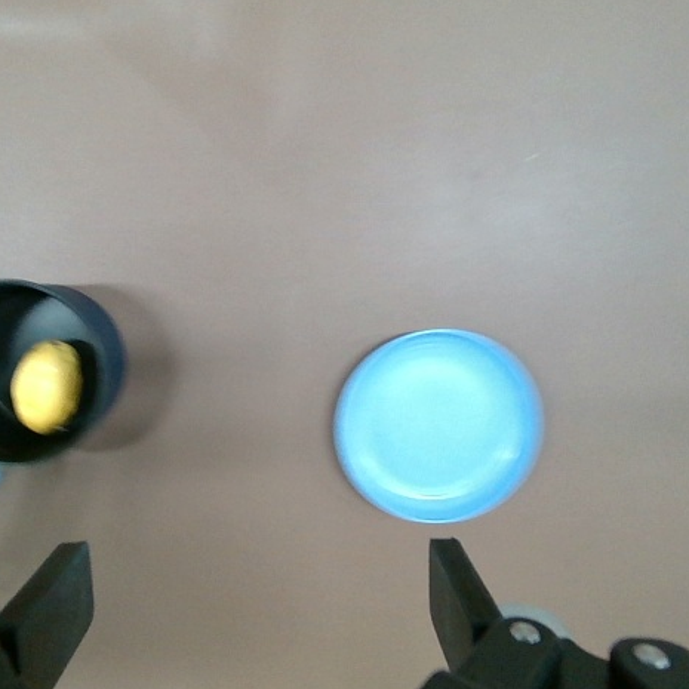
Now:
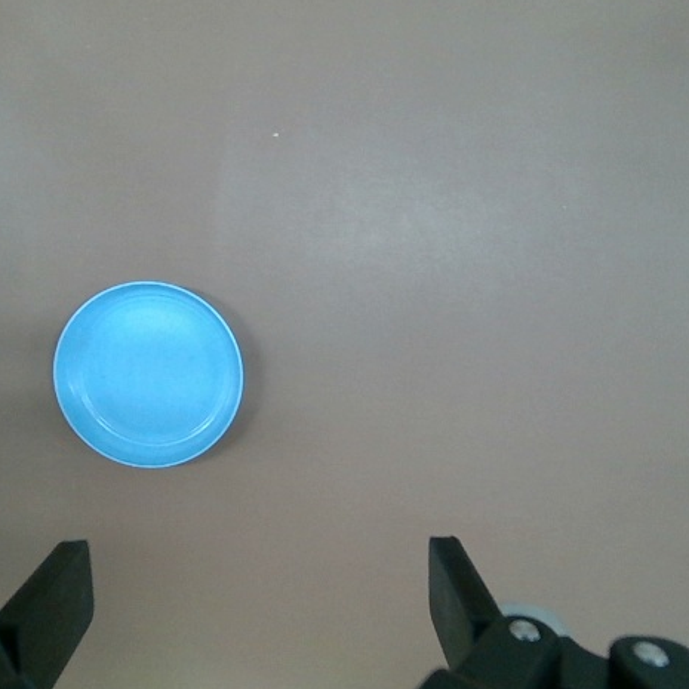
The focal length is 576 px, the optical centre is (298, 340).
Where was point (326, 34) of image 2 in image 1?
[572, 47]
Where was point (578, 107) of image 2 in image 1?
out of view
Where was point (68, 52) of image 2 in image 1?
[308, 110]
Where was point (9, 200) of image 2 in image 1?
[264, 269]
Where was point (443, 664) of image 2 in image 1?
on the gripper
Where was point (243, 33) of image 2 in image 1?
[485, 60]
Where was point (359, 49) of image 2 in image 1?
[608, 56]
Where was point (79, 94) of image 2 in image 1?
[323, 150]
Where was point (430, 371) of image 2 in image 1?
out of view
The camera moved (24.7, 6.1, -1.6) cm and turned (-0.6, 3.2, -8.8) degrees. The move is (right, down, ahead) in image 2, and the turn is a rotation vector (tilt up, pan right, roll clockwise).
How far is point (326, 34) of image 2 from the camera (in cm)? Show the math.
Match in image 1: (572, 47)
Lens distortion: small
With the camera's turn undone = (572, 47) rotated by (0.6, -3.2, 8.8) degrees = (576, 89)
Shift in x = 576 - 326 = 250 px
Pixels from centre = 576 - 298 = 278 px
Depth = (focal length · move right - pixels from centre · move ahead) / shift = (576 · 24.7 - 278 · (-1.6)) / 250 = (14227.2 - (-444.8)) / 250 = 14672 / 250 = 58.7 cm
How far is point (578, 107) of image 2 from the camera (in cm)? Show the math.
Match in image 1: out of view, so can't triangulate
Estimated depth ≈ 59.1 cm
